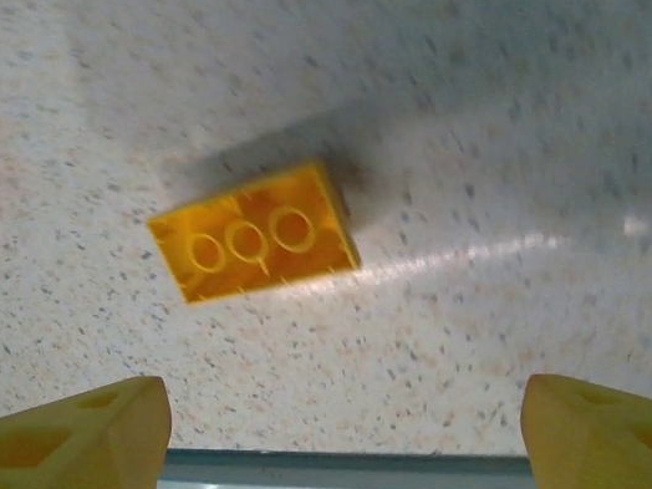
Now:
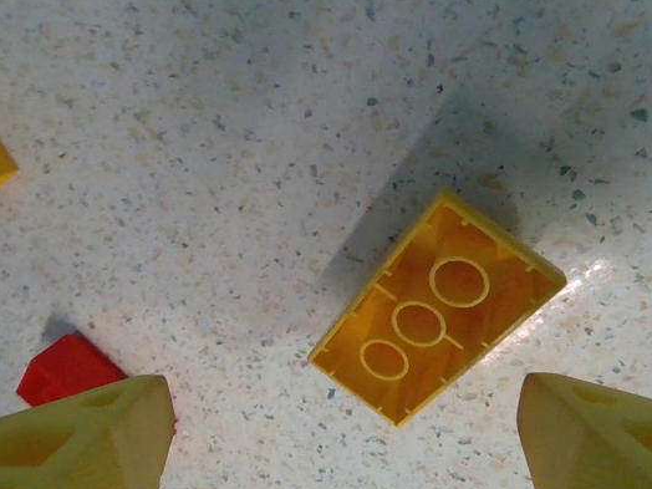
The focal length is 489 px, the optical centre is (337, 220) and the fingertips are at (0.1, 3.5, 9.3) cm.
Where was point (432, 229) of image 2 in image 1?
[294, 183]
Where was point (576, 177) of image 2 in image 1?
[410, 205]
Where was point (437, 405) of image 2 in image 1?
[225, 304]
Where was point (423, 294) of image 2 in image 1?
[262, 223]
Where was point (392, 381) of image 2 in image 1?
[203, 271]
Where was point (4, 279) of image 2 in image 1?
out of view
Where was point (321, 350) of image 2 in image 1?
[161, 220]
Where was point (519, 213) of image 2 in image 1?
[361, 206]
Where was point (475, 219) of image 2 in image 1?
[327, 194]
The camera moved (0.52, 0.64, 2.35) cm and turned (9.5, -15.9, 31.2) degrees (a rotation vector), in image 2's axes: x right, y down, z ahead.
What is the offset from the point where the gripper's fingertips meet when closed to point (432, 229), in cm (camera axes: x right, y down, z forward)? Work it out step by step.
In image 1: (294, 183)
Lens distortion: small
Without the rotation = (294, 183) rotated by (-9.5, 15.9, -31.2) degrees = (433, 252)
Parallax in y = 252 - 229 = 23 px
Pixels from centre = 252 - 220 = 32 px
Depth = (focal length × move down - pixels from centre × move ahead) / parallax = (489 × 0.64 - 32 × 2.35) / 23 = (312.96 - 75.2) / 23 = 237.76 / 23 = 10.3 cm
Right of the camera = (x - centre x) × depth / focal length = (432 - 337) × 10.3 / 489 = 2.0 cm
Down from the camera = (y - centre y) × depth / focal length = (229 - 220) × 10.3 / 489 = 0.2 cm
From the fingertips = (right, down, depth) - fingertips = (2.0, 0.2, 10.3) - (0.1, 3.5, 9.3) = (1.9, -3.3, 1.0) cm
Would the fingertips close on that exact spot? no
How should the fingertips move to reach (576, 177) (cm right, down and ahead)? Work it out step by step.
In image 1: (410, 205)
Lens distortion: small
Without the rotation = (410, 205) rotated by (-9.5, 15.9, -31.2) degrees = (554, 208)
Parallax in y = 208 - 177 = 31 px
Pixels from centre = 208 - 220 = -12 px
Depth = (focal length × move down - pixels from centre × move ahead) / parallax = (489 × 0.64 - (-12) × 2.35) / 31 = (312.96 - (-28.2)) / 31 = 341.16 / 31 = 11.0 cm
Right of the camera = (x - centre x) × depth / focal length = (576 - 337) × 11.0 / 489 = 5.4 cm
Down from the camera = (y - centre y) × depth / focal length = (177 - 220) × 11.0 / 489 = -1.0 cm
From the fingertips = (right, down, depth) - fingertips = (5.4, -1.0, 11.0) - (0.1, 3.5, 9.3) = (5.3, -4.5, 1.7) cm
Would the fingertips close on that exact spot? no
